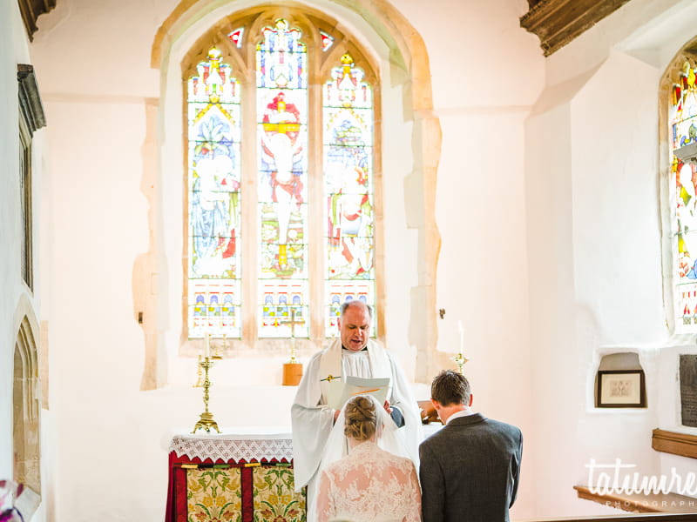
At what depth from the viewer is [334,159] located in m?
9.48

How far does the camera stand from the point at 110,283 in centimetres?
831

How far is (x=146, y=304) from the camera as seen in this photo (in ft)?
27.5

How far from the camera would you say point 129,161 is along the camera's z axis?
8467 mm

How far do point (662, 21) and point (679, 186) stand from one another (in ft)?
4.70

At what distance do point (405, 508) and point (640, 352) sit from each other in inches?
179

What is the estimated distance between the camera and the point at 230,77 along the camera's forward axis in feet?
30.7

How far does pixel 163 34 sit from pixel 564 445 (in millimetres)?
5204

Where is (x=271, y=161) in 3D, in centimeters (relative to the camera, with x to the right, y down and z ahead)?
(-77, -100, 936)

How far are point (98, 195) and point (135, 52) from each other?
138 centimetres

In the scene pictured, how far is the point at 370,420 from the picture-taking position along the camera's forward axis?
4.10 m

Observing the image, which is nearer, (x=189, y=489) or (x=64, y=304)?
(x=189, y=489)

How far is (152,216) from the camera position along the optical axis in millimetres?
8454

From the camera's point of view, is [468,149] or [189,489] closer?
[189,489]

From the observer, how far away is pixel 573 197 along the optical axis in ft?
27.2

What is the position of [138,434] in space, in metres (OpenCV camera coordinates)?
(-1.83, 1.52, 8.19)

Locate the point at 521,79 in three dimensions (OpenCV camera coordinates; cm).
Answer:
(168, -177, 916)

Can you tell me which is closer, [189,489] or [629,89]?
[189,489]

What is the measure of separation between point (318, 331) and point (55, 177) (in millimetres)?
2846

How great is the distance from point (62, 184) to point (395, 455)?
521 cm

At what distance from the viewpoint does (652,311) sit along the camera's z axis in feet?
26.8
